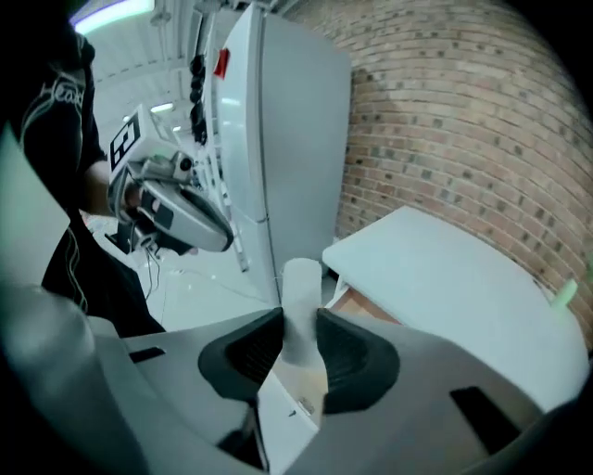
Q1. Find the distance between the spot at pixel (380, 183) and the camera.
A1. Roughly 69.7 centimetres.

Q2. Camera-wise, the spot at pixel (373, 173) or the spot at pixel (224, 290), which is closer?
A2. The spot at pixel (373, 173).

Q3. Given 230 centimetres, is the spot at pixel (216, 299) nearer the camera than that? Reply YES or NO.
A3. YES.

